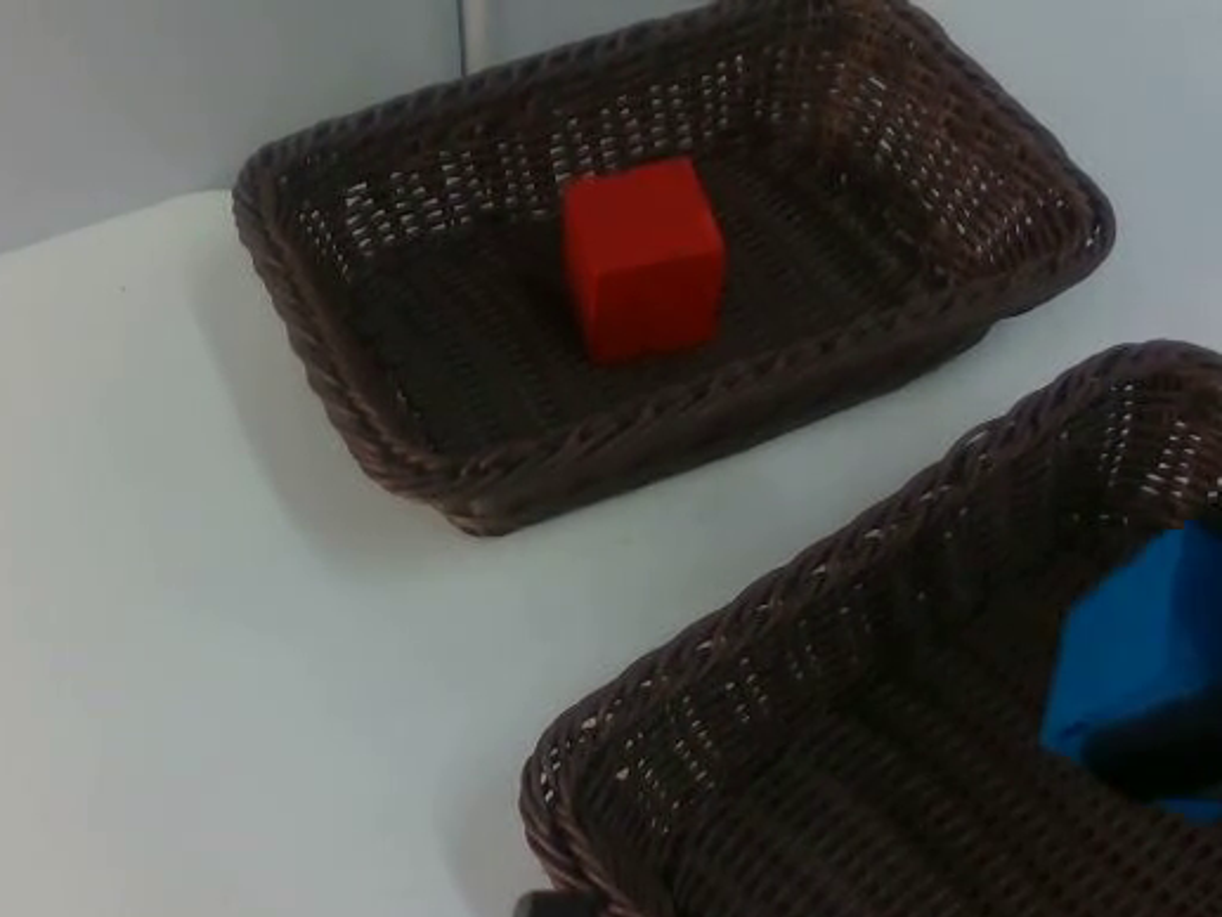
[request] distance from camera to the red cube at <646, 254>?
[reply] 52.5 centimeters.
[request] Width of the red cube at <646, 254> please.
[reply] 5.9 centimeters.
